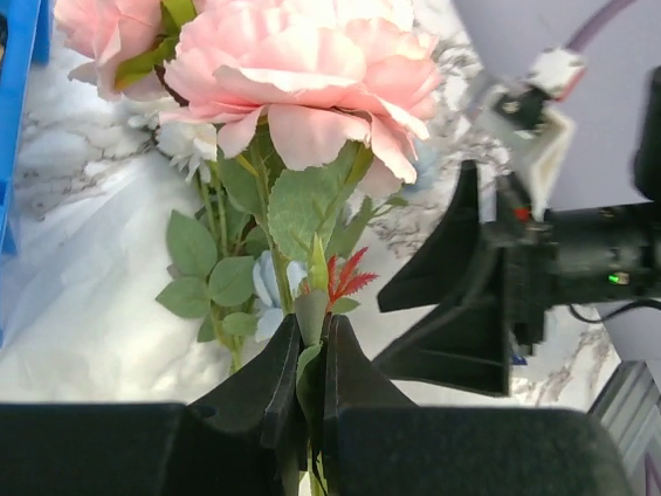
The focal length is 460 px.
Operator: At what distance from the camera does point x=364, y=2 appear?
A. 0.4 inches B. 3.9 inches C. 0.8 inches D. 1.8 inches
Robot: B.
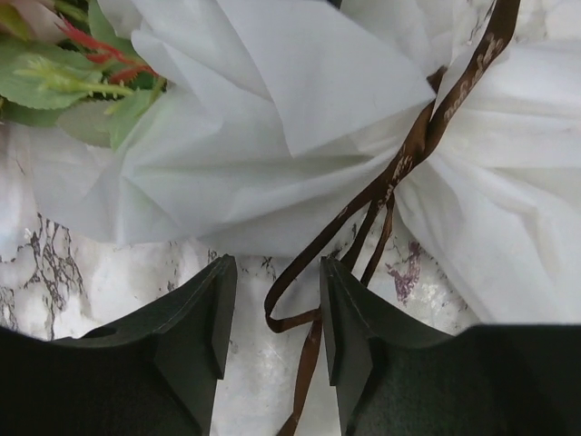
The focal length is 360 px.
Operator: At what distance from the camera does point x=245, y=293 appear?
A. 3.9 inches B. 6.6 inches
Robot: B.
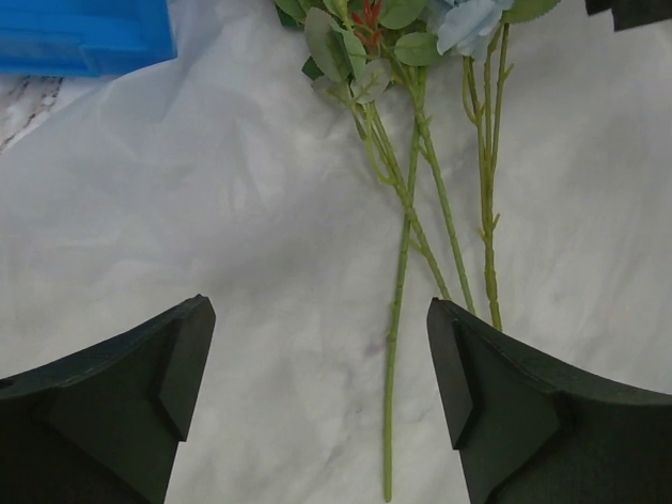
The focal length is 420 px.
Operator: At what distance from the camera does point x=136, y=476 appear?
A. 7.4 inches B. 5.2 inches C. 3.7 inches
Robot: C.
